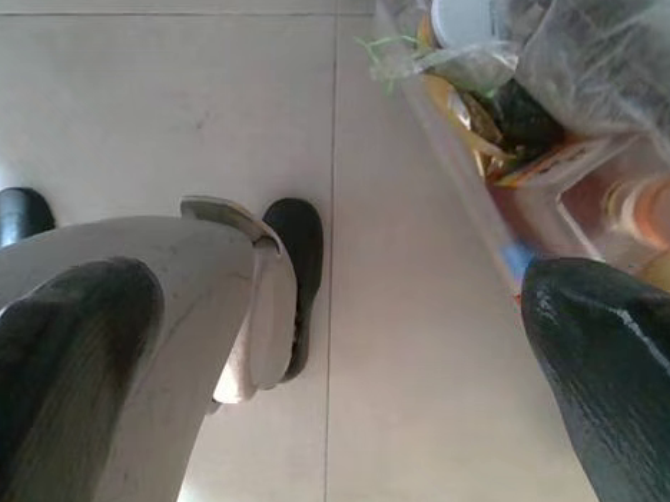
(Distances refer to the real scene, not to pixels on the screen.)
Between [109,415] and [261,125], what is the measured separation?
0.563 meters

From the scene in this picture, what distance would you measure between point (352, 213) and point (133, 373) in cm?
54.4

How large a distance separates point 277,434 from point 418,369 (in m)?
0.179

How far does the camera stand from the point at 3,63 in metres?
0.608

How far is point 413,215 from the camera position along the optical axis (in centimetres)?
62.7

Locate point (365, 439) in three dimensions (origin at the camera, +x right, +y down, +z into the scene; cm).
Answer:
(3.4, 21.5, 66.5)

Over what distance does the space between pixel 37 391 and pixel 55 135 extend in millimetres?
637

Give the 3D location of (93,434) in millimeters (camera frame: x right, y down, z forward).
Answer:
(-32, 24, 76)

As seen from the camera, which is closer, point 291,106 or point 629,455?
point 629,455

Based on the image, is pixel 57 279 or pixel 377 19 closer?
pixel 57 279

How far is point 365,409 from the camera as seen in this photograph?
66.0 centimetres

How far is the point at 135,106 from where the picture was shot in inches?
24.24

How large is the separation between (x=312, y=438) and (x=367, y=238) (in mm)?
240

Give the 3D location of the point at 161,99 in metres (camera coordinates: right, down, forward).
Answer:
(-0.189, -0.165, 0.615)

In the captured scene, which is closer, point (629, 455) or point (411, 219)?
point (629, 455)

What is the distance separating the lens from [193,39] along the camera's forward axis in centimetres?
60.7

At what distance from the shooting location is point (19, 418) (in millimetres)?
60

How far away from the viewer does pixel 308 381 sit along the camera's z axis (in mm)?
659

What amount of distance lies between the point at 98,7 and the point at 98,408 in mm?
635

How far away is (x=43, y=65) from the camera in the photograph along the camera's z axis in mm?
608

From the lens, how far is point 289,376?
65.2cm
